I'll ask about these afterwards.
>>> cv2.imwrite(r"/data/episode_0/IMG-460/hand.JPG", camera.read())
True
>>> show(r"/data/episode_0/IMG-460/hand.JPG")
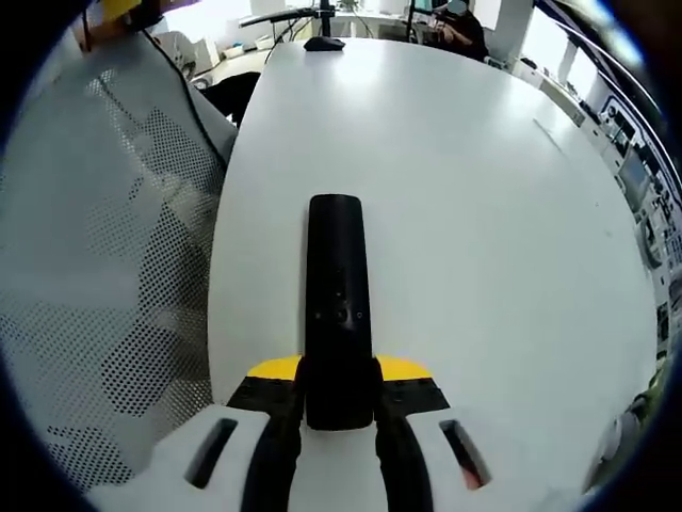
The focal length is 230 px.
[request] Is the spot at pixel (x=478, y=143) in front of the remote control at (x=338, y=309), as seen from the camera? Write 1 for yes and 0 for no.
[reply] 0
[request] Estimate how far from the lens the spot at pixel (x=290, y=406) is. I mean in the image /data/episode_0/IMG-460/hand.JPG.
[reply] 6.6 centimetres
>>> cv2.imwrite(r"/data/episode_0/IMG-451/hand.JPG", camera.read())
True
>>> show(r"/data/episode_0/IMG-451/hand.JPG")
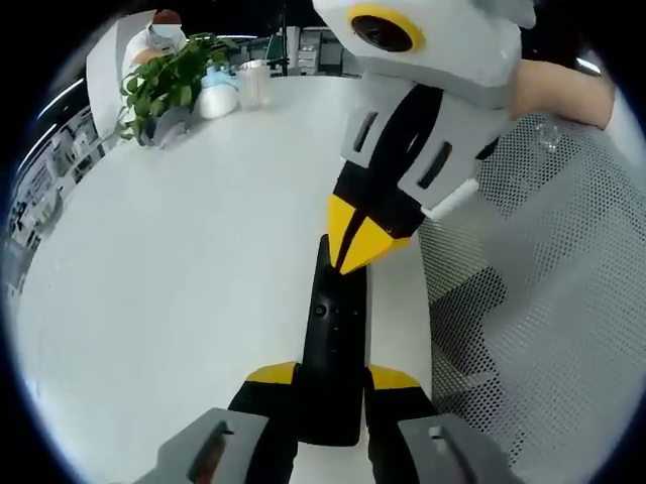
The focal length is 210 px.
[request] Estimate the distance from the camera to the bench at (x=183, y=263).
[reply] 16.2 centimetres
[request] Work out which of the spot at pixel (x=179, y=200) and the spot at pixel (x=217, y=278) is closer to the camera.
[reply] the spot at pixel (x=217, y=278)
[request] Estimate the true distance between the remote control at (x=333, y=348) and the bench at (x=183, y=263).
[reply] 15.4 centimetres
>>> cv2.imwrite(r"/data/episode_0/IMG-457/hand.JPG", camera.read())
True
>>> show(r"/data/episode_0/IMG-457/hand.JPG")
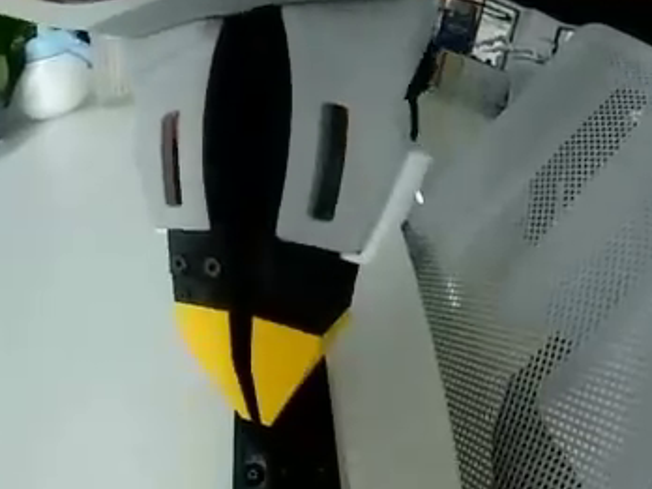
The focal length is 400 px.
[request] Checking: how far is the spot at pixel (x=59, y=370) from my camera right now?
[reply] 15.0 centimetres
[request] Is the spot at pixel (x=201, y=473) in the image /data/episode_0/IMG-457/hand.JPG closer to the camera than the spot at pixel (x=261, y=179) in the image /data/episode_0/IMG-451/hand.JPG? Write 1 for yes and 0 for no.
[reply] 1
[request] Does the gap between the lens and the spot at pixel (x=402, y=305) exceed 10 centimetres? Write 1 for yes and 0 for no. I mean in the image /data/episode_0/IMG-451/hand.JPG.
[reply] 1
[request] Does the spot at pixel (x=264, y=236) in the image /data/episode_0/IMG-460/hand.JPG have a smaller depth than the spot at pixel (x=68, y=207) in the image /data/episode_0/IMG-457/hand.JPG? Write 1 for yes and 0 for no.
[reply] 1
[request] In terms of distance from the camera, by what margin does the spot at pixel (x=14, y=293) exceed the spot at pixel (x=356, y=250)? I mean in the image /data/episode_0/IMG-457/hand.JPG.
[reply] 9.4 centimetres
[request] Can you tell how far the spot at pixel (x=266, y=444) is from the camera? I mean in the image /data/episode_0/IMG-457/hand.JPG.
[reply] 12.6 centimetres
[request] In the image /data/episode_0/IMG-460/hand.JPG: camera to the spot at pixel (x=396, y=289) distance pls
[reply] 14.3 centimetres
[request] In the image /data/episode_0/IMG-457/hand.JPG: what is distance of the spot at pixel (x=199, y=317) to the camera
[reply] 11.3 centimetres
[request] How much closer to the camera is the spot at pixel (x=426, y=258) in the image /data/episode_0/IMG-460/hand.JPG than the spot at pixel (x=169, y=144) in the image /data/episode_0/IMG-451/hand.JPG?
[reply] 17.4 centimetres
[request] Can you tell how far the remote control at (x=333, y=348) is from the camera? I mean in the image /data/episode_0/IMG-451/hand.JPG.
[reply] 11.6 centimetres
